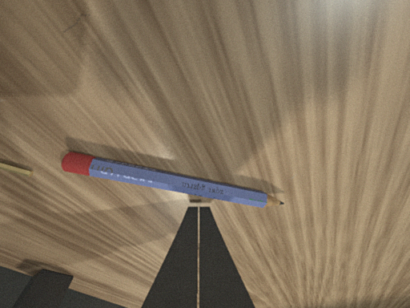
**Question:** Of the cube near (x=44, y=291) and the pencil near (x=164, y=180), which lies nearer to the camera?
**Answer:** pencil

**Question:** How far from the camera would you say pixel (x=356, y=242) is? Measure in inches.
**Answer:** 6.8

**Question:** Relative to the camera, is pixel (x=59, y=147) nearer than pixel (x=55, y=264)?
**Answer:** Yes

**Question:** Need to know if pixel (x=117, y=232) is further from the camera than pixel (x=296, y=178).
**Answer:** Yes

